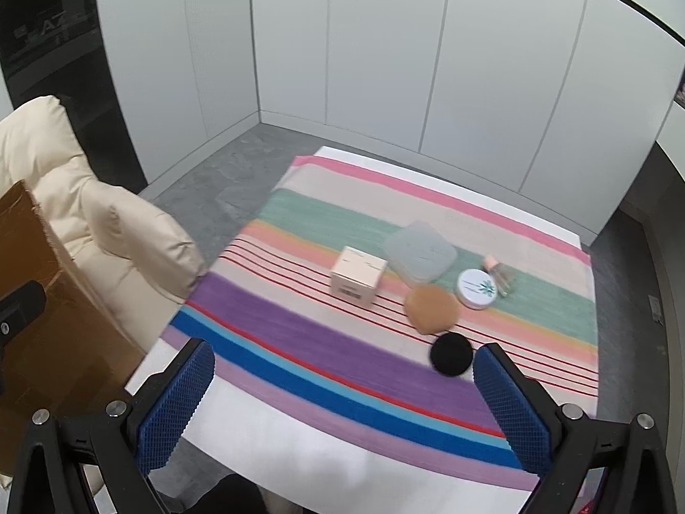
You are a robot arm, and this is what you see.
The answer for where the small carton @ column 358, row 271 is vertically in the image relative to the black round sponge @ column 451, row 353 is up.
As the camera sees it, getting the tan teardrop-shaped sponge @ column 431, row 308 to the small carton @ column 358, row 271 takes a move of 8.9 centimeters to the left, 4.6 centimeters up and 1.6 centimeters back.
